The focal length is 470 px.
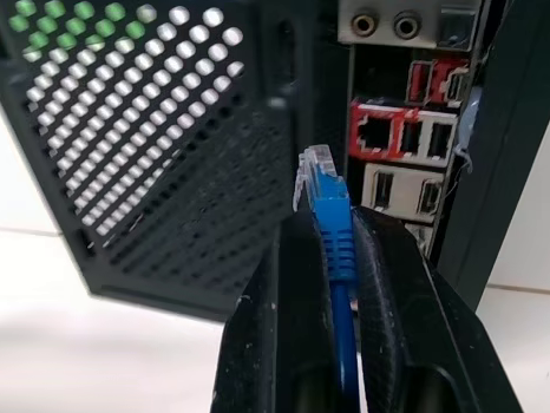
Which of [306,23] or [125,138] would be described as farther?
[125,138]

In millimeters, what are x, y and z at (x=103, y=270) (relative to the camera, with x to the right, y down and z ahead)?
(-86, 32, 237)

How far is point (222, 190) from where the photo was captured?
17.7 centimetres

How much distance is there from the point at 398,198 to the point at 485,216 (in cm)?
2.9

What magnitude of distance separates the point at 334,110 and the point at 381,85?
0.63 inches

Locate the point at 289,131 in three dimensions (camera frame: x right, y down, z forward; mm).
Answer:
(5, -25, 152)

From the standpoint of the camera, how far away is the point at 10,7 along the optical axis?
146mm

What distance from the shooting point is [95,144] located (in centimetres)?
17.8

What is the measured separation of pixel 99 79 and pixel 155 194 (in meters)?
0.051

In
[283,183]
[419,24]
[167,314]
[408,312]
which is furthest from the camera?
[167,314]

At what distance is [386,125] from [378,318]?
0.089 metres

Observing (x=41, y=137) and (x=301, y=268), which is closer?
(x=301, y=268)

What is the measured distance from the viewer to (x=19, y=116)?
0.178 metres

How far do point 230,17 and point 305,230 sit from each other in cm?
7.7

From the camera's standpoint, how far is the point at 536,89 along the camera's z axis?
12.1 cm

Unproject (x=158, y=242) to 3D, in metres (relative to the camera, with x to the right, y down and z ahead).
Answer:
(-0.052, 0.016, 0.210)

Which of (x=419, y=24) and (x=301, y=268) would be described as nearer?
(x=301, y=268)

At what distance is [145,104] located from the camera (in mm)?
158

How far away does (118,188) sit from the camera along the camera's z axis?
0.192 metres

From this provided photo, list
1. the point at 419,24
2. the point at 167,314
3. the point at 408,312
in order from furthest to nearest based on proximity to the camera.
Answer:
the point at 167,314
the point at 419,24
the point at 408,312

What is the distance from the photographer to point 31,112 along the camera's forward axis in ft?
0.576

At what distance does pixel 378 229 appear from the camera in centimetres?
8.1

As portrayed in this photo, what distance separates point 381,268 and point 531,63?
8.2 centimetres
